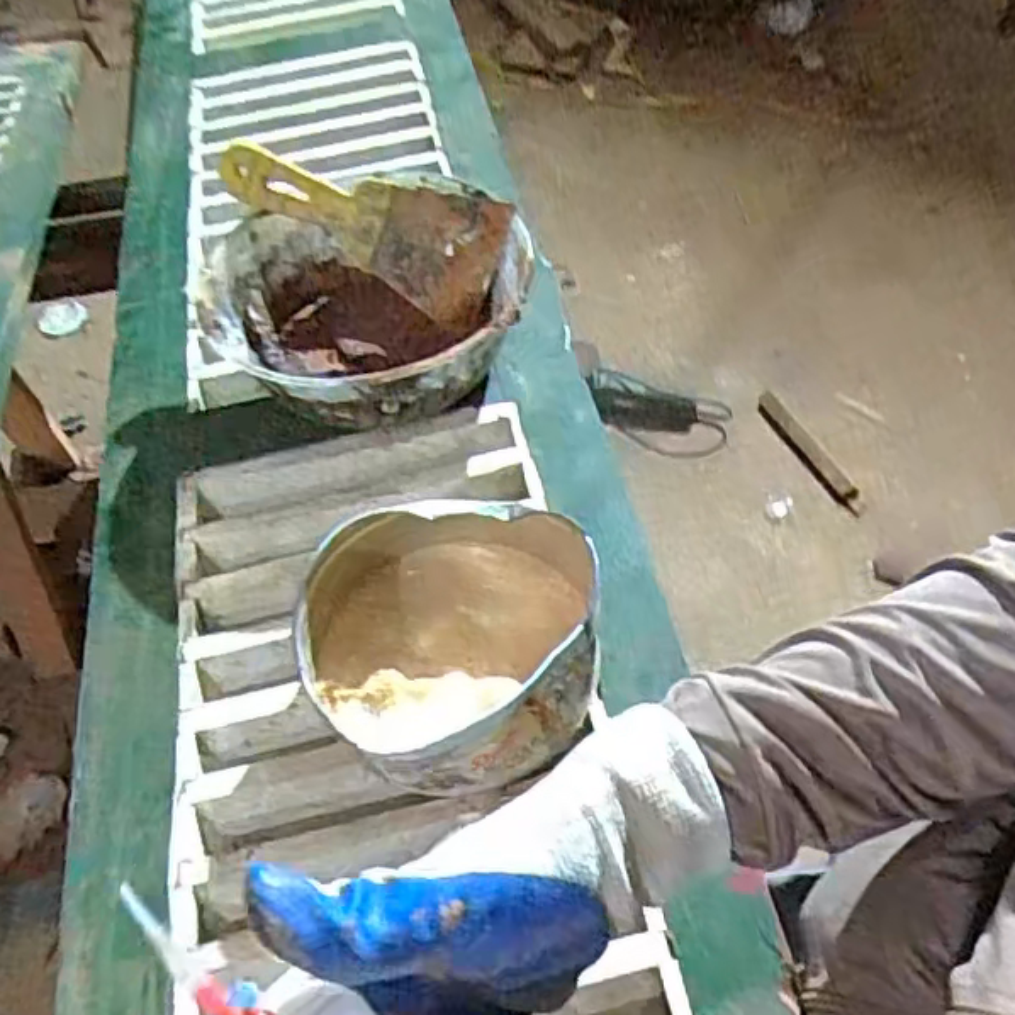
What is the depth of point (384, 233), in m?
0.632
